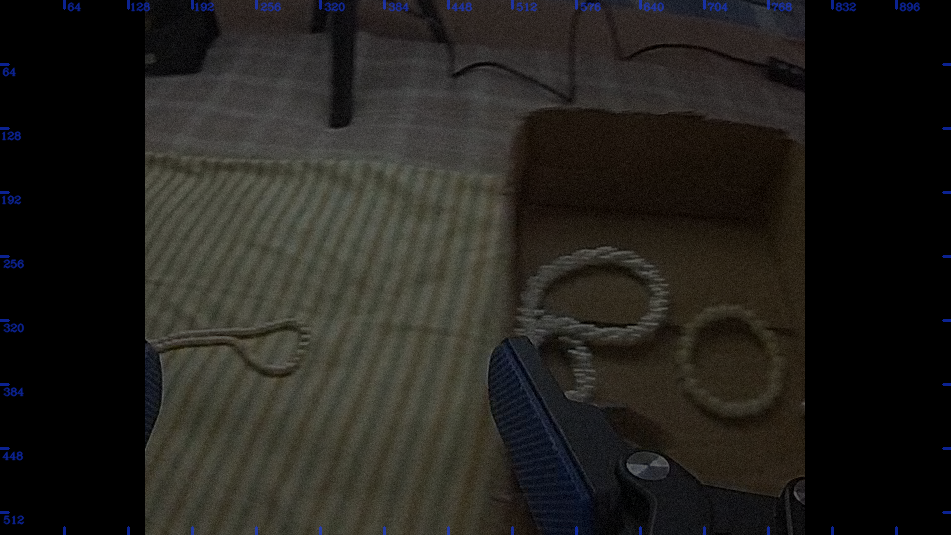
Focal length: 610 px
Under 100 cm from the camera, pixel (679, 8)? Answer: yes
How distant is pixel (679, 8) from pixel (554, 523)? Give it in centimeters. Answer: 60.6
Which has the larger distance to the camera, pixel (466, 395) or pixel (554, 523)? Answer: pixel (466, 395)
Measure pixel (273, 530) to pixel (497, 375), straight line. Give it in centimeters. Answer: 14.9
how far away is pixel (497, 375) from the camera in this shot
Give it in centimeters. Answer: 11.9
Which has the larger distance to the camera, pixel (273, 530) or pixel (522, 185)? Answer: pixel (522, 185)
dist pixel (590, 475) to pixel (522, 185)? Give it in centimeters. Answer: 25.4
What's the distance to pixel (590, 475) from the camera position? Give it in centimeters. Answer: 8.2
